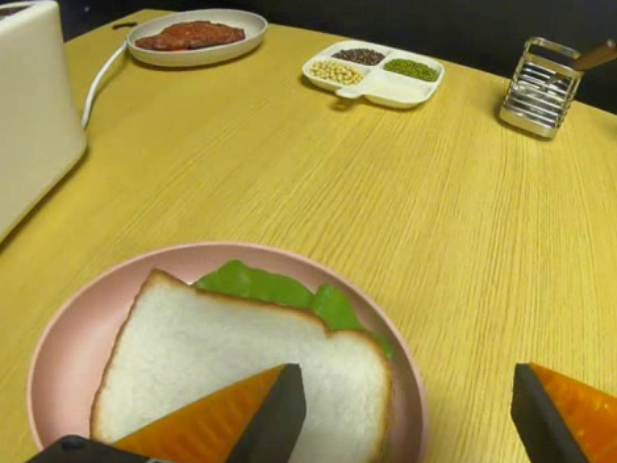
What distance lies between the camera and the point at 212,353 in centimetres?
18.5

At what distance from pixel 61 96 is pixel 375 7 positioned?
502mm

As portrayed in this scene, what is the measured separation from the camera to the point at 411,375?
0.19 meters

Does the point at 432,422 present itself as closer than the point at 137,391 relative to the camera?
No

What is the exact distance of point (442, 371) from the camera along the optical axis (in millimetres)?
222

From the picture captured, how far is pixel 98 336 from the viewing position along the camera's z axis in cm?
20.7

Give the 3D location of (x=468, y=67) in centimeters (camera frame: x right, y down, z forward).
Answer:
(24.0, -29.6, 59.5)

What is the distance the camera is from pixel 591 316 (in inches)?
9.65

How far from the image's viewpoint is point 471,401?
0.678 feet

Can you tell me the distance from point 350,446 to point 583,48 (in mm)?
663

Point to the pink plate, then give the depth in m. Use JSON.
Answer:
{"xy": [71, 349], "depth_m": 0.193}

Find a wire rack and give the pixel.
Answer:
(541, 88)

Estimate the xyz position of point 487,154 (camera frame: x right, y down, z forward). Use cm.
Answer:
(16.9, -8.5, 38.1)

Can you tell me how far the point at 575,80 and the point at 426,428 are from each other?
0.40 m

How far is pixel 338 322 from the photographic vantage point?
22.6cm

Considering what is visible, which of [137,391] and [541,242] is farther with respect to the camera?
[541,242]

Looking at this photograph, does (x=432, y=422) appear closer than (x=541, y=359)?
Yes

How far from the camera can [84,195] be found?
311 mm

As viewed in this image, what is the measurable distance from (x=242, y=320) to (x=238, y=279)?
0.04 metres
